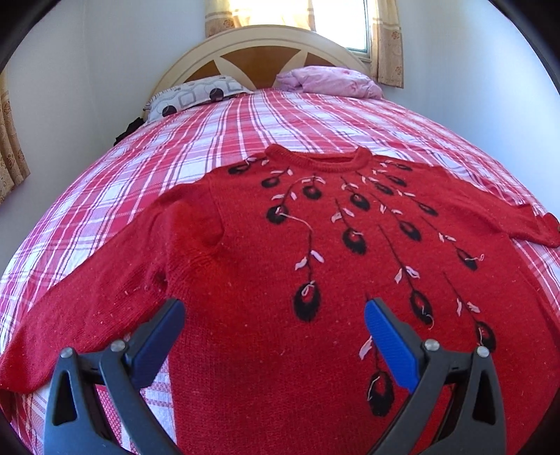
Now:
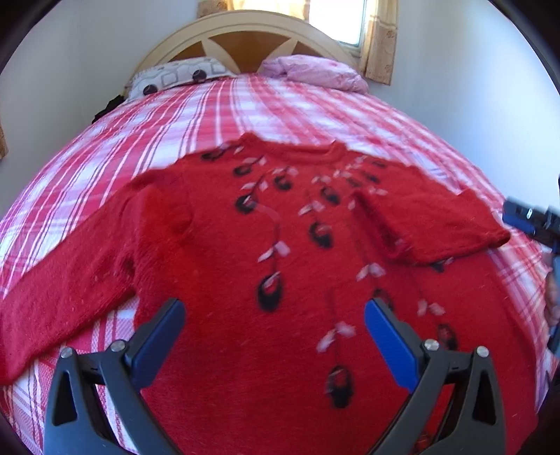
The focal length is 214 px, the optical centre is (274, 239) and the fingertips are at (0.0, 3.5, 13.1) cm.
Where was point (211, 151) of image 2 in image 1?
[237, 165]
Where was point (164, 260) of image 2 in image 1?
[196, 273]
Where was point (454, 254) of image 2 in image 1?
[485, 251]
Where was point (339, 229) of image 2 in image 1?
[371, 234]
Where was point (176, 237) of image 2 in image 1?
[208, 250]
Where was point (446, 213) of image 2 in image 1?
[473, 210]
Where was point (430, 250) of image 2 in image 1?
[462, 248]
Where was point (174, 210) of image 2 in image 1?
[204, 224]
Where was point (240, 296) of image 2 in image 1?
[276, 306]
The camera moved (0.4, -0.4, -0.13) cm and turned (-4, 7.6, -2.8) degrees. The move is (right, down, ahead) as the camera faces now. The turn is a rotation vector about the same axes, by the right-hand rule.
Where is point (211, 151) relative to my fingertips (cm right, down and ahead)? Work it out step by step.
Same point in image 1: (237, 165)
Lens distortion: small
With the camera's turn undone = (237, 165) rotated by (4, -7.6, 2.8) degrees = (210, 143)
Parallax in y = 143 - 151 = -8 px, too small to triangulate
Estimated depth ≈ 26.2 cm
Right of the camera ≈ -8.4 cm
Down from the camera ≈ -11.8 cm
Offset = (right, down, depth) - fingertips = (-8.4, -11.8, 26.2) - (0.0, 3.5, 13.1) = (-8.4, -15.3, 13.1) cm
Is that point where the fingertips would close? no
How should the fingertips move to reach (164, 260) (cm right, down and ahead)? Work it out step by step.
Same point in image 1: (196, 273)
Lens distortion: too large to triangulate
Estimated depth ≈ 13.6 cm
Right of the camera ≈ -7.7 cm
Down from the camera ≈ 1.5 cm
Offset = (right, down, depth) - fingertips = (-7.7, 1.5, 13.6) - (0.0, 3.5, 13.1) = (-7.7, -2.0, 0.5) cm
Is that point where the fingertips would close? no
